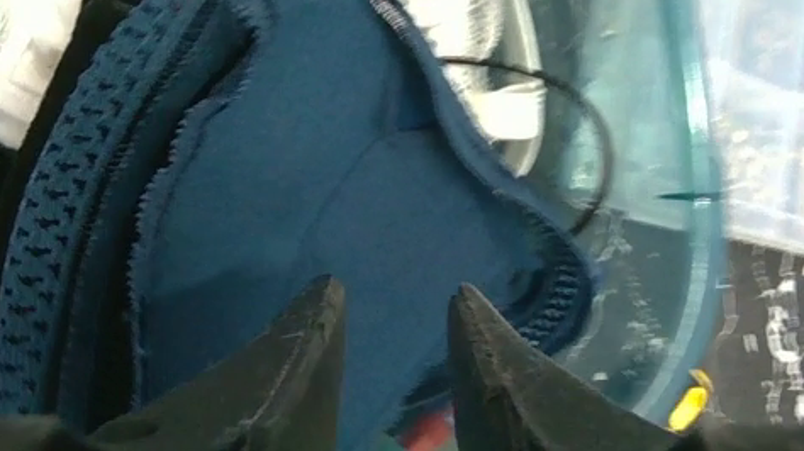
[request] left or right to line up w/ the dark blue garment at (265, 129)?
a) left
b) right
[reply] a) left
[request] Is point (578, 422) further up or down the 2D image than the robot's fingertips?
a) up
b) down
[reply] b) down
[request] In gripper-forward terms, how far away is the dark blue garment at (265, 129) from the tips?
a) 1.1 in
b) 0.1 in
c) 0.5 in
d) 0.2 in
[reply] a) 1.1 in
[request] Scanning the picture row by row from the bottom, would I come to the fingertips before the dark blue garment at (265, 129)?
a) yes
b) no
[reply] a) yes
